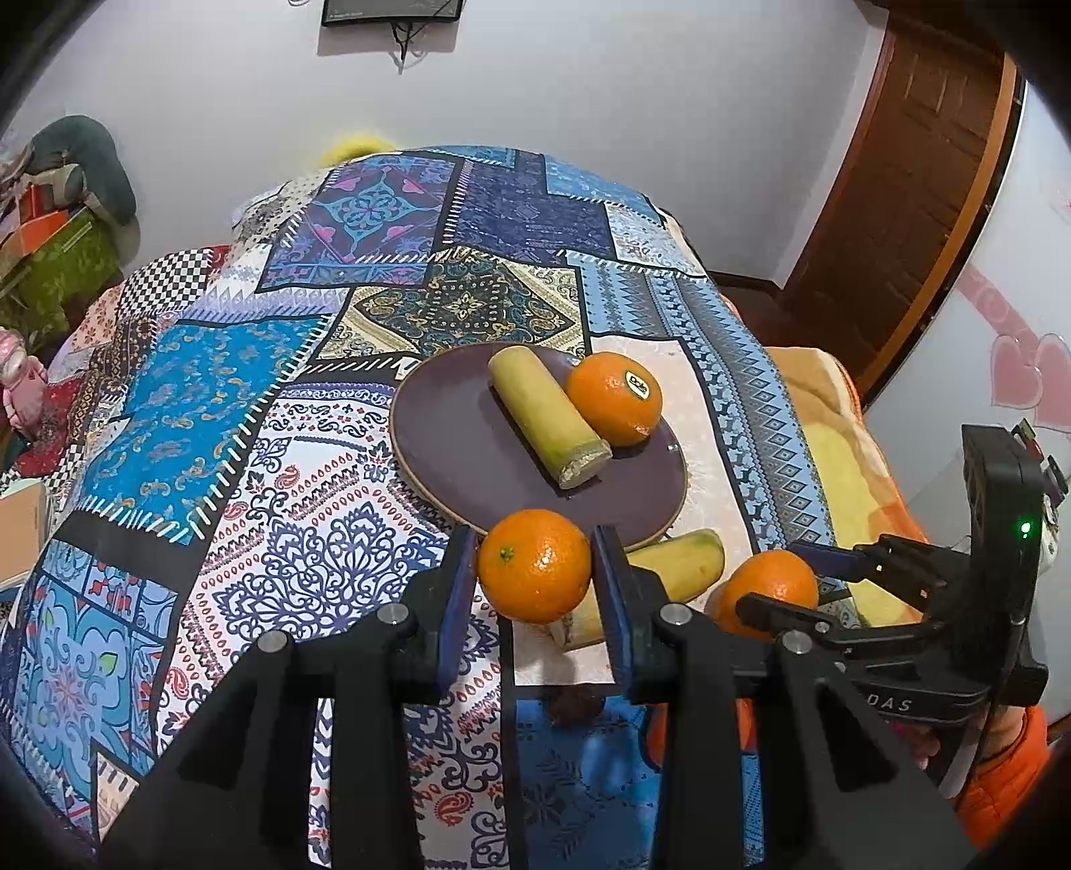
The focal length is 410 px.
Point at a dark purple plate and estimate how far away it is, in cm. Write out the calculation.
Position in the image: (459, 448)
Edges: (397, 391), (670, 524)
Span in pixels = √((670 − 397)² + (524 − 391)²) = 304 px
Physical span ≈ 18.3 cm
Distance = focal length × physical span ÷ span in pixels = 410 × 18.3 ÷ 304 = 24.7 cm
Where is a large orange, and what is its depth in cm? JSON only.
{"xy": [533, 563], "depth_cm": 10.2}
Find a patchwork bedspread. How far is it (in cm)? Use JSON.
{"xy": [228, 494], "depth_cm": 19.2}
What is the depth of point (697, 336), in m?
0.384
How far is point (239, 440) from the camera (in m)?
0.217
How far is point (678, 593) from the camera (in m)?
0.187
